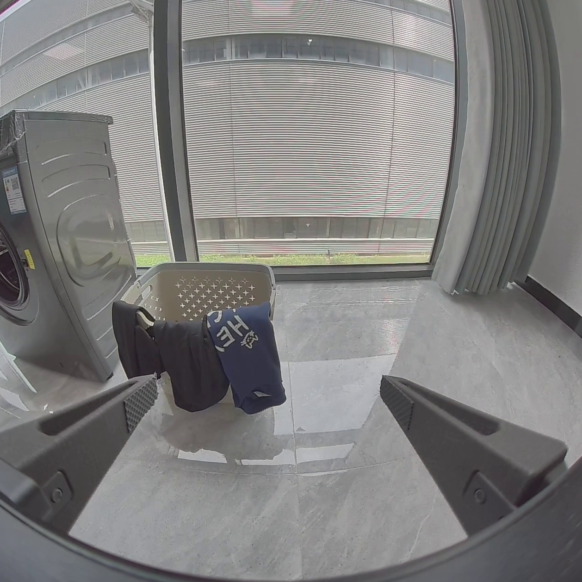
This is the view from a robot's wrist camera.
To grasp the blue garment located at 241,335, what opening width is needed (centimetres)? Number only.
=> 12.0
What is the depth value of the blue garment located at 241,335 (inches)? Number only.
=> 18.3
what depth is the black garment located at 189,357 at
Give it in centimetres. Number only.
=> 48.9
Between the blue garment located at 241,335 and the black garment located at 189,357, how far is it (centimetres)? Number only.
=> 13.6
